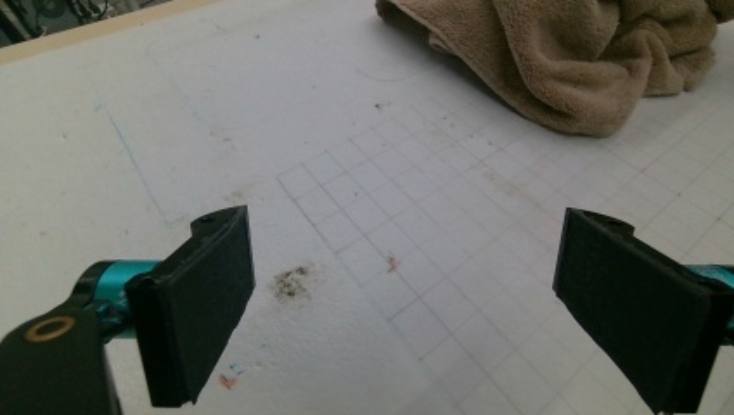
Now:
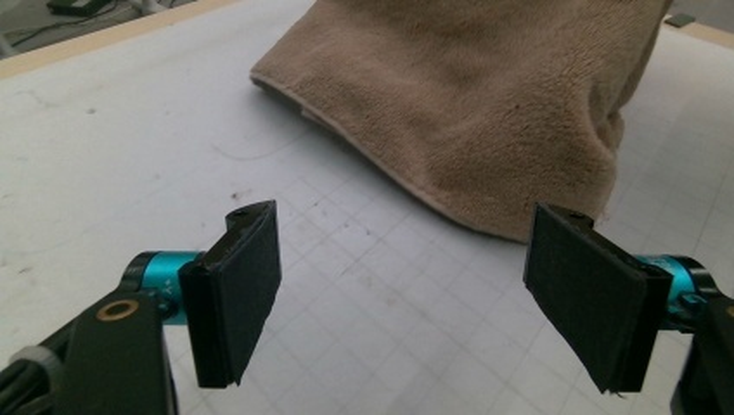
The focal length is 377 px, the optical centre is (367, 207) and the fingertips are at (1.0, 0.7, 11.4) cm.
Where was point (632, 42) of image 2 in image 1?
out of view
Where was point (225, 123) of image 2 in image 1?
[364, 51]
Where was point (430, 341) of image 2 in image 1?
[543, 224]
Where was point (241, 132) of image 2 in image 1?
[378, 60]
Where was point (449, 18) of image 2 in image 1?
out of view
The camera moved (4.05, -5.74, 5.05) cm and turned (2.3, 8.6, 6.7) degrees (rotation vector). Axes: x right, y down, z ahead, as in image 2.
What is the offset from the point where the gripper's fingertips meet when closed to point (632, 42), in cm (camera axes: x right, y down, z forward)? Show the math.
Match in image 1: out of view, so can't triangulate
Depth ≈ 20.8 cm
Right of the camera ≈ 14.8 cm
Down from the camera ≈ -9.2 cm
Offset = (right, down, depth) - fingertips = (14.8, -9.2, 20.8) - (1.0, 0.7, 11.4) = (13.8, -9.9, 9.4) cm
Between the fingers? no
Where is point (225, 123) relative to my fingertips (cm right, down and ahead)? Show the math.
Match in image 1: (364, 51)
Lens distortion: small
Corrected for the turn = (364, 51) rotated by (-2.3, -8.6, -6.7) degrees = (290, 71)
Shift in x = 290 - 225 = 65 px
Pixels from centre = 290 - 367 = -77 px
Depth = (focal length * move right - pixels from centre * move ahead) / shift = (377 * 4.05 - (-77) * 5.05) / 65 = (1526.85 - (-388.85)) / 65 = 1915.7 / 65 = 29.5 cm
Right of the camera = (x - centre x) * depth / focal length = (225 - 367) * 29.5 / 377 = -11.1 cm
Down from the camera = (y - centre y) * depth / focal length = (123 - 207) * 29.5 / 377 = -6.6 cm
Offset = (right, down, depth) - fingertips = (-11.1, -6.6, 29.5) - (1.0, 0.7, 11.4) = (-12.1, -7.3, 18.1) cm
Between the fingers? no
